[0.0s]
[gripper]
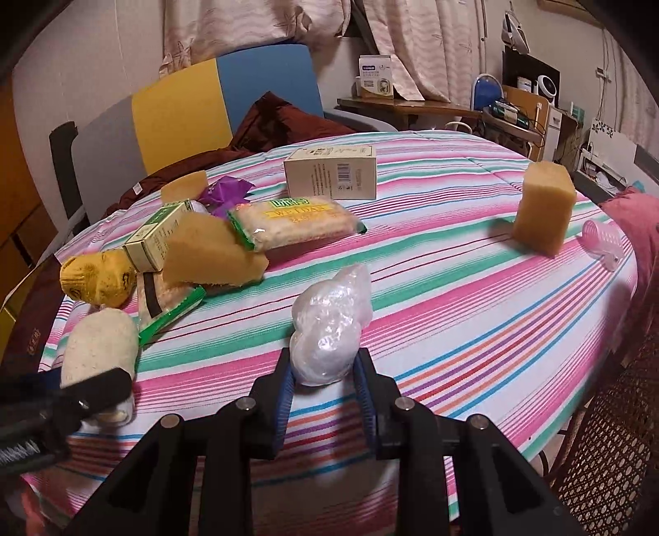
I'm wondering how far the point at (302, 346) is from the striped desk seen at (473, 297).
121 millimeters
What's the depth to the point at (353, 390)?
118 millimeters
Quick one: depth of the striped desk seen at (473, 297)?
148 millimeters
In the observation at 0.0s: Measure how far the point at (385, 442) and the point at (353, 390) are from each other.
55 millimeters
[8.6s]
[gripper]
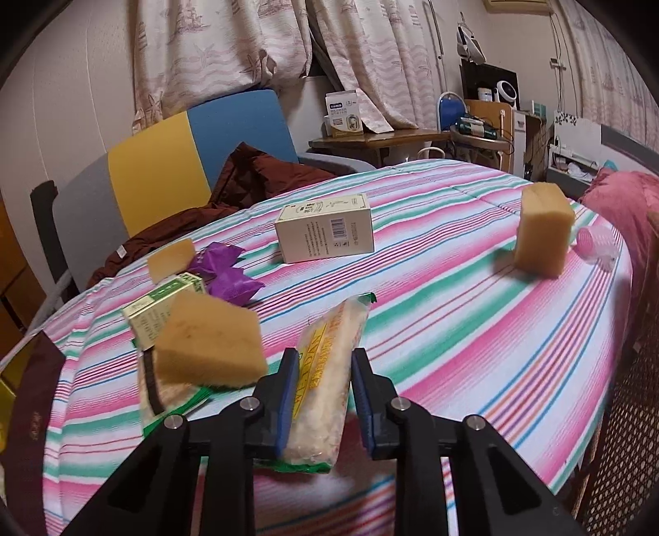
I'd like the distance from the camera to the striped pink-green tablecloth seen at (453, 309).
171 millimeters
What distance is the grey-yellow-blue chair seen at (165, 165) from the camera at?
739 millimeters
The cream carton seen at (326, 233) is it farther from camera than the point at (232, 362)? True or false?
True
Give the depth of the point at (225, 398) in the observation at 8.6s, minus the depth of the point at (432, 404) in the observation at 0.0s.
40 millimeters
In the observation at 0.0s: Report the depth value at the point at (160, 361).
138 millimeters
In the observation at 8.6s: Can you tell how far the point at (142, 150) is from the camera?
685 millimeters
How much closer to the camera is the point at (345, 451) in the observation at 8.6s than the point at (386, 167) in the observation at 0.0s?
208 millimeters
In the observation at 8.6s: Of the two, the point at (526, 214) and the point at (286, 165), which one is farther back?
The point at (286, 165)
